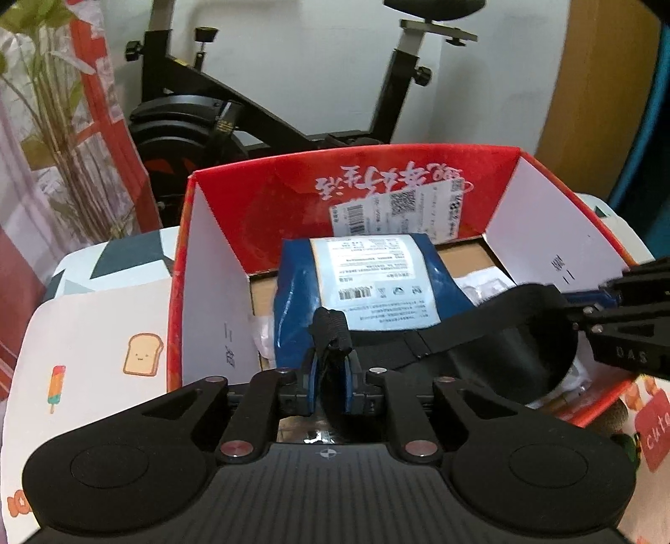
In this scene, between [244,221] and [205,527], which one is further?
[244,221]

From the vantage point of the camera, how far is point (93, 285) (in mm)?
299

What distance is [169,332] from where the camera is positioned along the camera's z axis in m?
0.120

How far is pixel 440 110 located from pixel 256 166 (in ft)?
3.236

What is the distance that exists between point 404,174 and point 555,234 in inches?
5.93

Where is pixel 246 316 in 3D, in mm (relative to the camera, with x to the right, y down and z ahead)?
(-64, 27, 236)

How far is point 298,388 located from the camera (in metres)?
0.097

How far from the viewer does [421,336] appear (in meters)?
0.192

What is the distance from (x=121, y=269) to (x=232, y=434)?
0.346 m

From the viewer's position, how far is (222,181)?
0.690 ft

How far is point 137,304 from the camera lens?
281 millimetres

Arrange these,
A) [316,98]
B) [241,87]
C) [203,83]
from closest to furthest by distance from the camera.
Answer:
[203,83] < [241,87] < [316,98]

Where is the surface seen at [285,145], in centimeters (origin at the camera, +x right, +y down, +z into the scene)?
(-11.1, -34.0, 73.0)

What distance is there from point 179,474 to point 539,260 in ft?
1.018

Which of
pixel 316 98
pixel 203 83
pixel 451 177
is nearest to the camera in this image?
pixel 451 177

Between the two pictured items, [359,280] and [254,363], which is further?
[359,280]

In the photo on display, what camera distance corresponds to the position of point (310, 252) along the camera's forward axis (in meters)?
0.242

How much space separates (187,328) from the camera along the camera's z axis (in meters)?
0.131

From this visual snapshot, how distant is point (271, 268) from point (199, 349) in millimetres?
153

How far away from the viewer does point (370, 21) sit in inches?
27.59

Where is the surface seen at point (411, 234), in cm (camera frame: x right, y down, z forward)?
(7.3, -4.1, 27.1)

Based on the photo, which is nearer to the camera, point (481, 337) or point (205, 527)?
point (205, 527)

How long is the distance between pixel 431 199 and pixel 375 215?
2.16 inches
